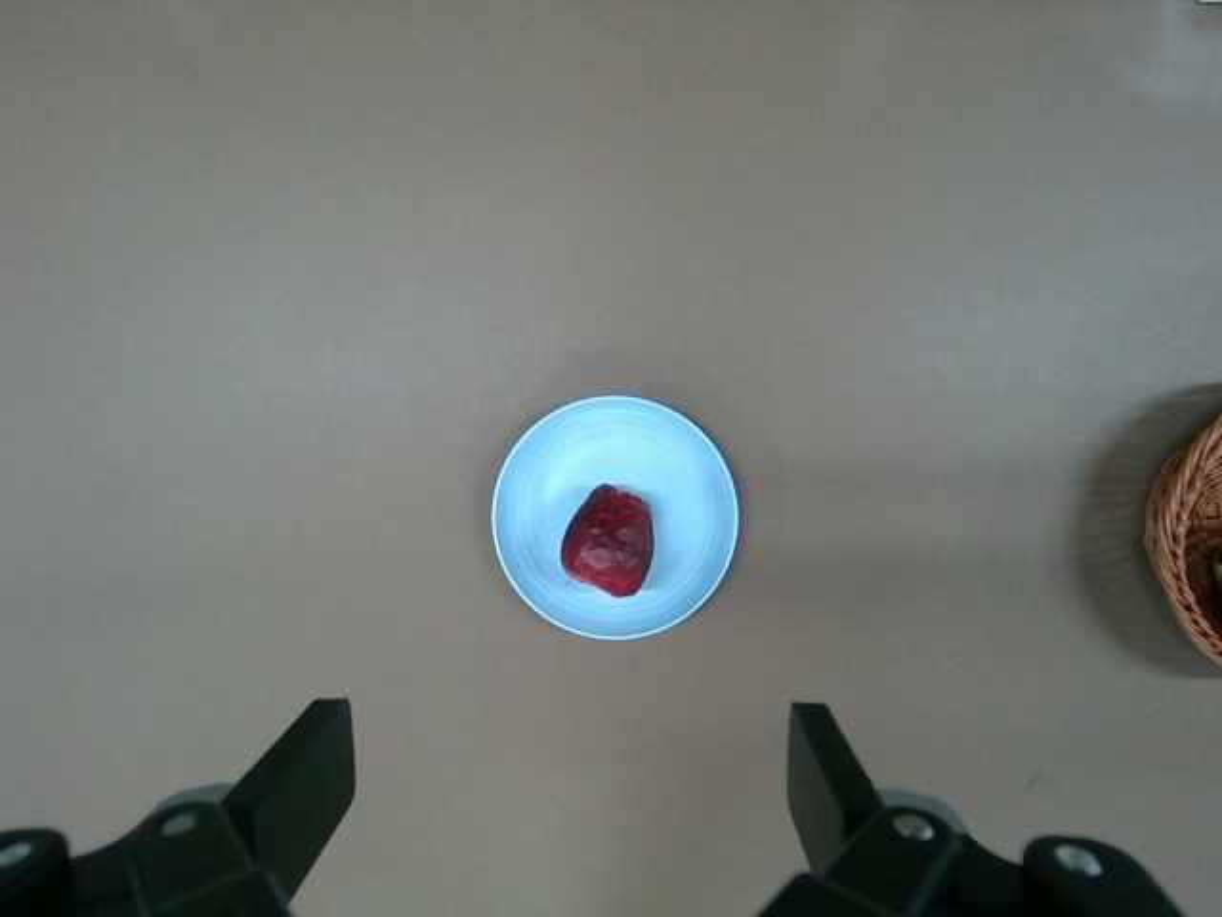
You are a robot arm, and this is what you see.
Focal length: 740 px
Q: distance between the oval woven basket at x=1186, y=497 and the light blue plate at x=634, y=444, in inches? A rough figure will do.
approx. 16 in
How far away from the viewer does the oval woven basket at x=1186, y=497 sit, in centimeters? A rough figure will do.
approx. 55 cm
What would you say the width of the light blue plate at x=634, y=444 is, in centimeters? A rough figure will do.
approx. 20 cm
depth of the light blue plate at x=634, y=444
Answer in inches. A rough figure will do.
approx. 24 in
